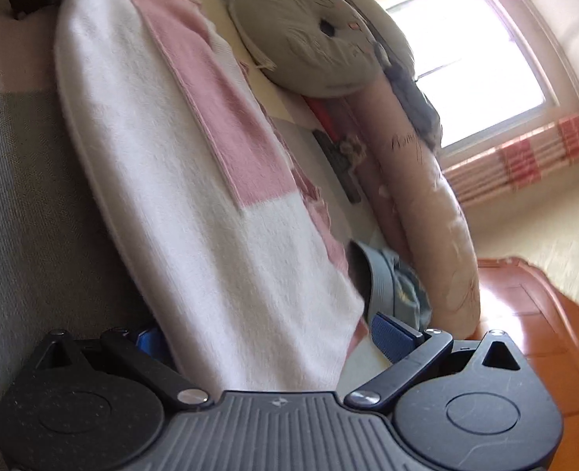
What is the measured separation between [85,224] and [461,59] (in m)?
2.73

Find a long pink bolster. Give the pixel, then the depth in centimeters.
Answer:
(426, 195), 62.4 centimeters

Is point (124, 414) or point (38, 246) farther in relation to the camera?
point (38, 246)

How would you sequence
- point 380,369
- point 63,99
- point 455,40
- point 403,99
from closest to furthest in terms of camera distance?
point 63,99, point 380,369, point 403,99, point 455,40

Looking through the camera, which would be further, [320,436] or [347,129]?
[347,129]

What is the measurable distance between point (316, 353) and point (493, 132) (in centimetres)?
249.1

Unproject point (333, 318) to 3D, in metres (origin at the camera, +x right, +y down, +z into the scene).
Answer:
(0.037, 0.068, 0.235)

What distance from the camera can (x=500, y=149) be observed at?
1.71m

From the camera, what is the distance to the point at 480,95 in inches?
72.52

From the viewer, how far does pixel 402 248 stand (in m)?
0.68

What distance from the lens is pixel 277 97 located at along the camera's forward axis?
44.2cm

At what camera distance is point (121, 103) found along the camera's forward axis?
13.7cm

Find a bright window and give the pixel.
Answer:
[470, 58]

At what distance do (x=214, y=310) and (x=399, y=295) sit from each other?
1.139 feet

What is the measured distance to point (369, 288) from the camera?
0.42 metres

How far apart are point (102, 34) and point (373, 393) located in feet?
0.81

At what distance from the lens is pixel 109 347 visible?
70 millimetres

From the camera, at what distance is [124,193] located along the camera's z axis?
11.8cm

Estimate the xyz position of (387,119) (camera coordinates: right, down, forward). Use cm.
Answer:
(22.1, -26.2, 59.7)
